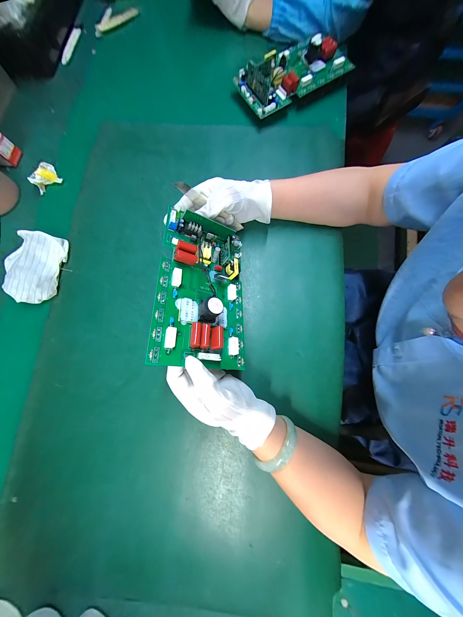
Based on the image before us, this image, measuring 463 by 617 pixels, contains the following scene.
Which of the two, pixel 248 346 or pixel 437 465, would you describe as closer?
pixel 437 465

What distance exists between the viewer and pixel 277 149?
17.28 inches

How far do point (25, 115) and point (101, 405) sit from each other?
62.0 centimetres

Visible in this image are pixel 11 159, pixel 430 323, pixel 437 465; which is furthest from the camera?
pixel 11 159

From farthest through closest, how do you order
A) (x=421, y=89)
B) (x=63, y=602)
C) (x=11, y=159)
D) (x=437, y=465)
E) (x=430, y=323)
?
(x=421, y=89)
(x=11, y=159)
(x=63, y=602)
(x=430, y=323)
(x=437, y=465)

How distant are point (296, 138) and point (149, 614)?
32.41 inches

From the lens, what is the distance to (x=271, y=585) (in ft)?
0.89

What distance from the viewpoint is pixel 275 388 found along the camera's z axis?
322 mm

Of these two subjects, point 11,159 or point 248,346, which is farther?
point 11,159

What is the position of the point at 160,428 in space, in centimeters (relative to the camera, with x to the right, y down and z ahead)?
(-11.2, 18.9, 31.6)

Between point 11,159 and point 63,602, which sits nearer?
point 63,602

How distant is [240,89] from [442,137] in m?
1.73

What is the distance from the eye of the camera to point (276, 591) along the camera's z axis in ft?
0.88

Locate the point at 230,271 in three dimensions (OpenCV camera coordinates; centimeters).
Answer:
(-0.1, -5.4, 29.8)

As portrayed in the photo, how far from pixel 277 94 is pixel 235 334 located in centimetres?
49.8

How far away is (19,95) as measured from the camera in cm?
43.3

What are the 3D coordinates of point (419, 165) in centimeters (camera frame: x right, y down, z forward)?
(25.0, -19.0, 26.8)

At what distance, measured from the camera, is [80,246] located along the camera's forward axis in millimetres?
382

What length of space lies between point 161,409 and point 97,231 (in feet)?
1.14

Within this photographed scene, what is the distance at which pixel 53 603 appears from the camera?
0.27 metres

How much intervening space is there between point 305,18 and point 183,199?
22.09 inches

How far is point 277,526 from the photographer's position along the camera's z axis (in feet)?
0.94

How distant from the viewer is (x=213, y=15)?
48.9 cm
